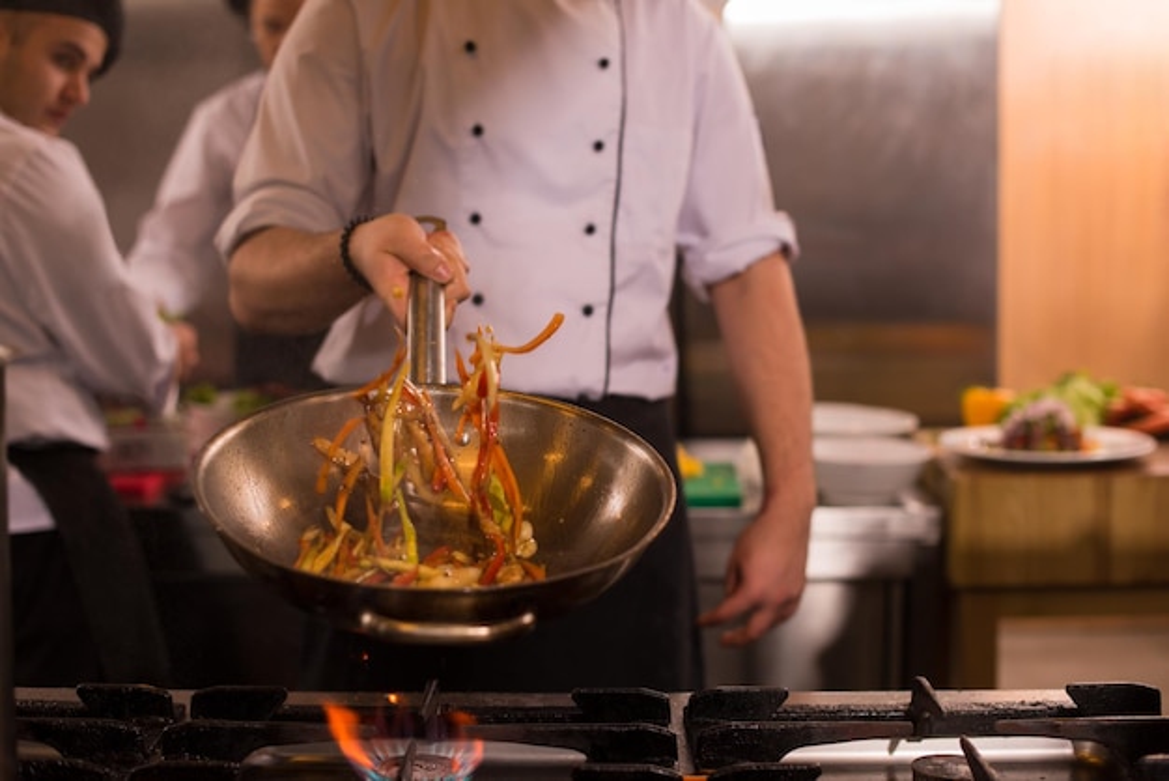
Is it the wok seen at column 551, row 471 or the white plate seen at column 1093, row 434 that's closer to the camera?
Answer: the wok
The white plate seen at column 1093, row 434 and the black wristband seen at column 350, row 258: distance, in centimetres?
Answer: 133.5 cm
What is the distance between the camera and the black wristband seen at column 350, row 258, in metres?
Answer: 1.732 m
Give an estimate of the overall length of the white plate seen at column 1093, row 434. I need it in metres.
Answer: 0.266 m
